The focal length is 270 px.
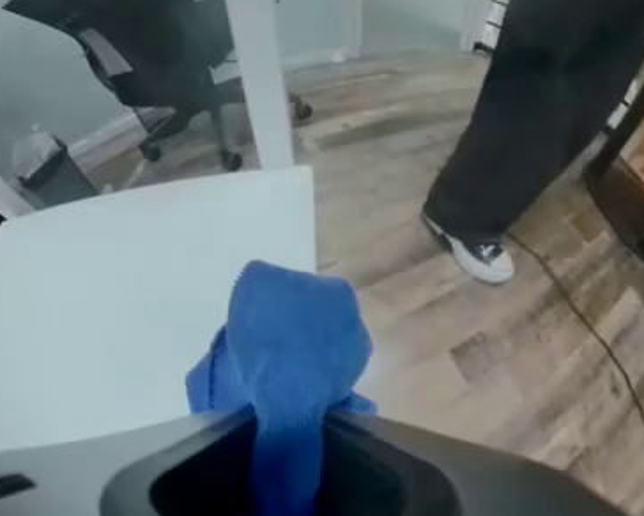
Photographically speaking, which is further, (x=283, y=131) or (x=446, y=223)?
(x=446, y=223)

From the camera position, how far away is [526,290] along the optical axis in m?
0.610

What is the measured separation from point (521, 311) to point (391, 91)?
1.074 meters

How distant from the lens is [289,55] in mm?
1251

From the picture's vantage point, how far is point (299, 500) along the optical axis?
78 millimetres

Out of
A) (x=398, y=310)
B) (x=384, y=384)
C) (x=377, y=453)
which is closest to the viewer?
(x=377, y=453)

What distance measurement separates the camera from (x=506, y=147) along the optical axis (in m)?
0.434

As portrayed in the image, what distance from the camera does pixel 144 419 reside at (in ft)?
0.381

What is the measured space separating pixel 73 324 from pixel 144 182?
3.043ft

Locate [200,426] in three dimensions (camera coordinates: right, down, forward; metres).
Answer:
(-0.038, 0.054, 0.070)

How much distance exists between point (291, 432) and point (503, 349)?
639mm

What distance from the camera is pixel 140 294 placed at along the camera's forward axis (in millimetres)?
154

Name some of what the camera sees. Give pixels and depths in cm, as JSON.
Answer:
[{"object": "cloth", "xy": [291, 349], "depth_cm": 9.6}, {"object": "seat", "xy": [108, 295], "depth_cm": 15.3}]

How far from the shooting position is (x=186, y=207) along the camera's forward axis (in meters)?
0.192

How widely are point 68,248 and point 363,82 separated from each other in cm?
139.7

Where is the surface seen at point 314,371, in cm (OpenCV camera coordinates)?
(-0.2, 4.2, 9.2)

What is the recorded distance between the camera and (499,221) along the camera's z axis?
0.564m

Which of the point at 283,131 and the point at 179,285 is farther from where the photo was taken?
the point at 283,131
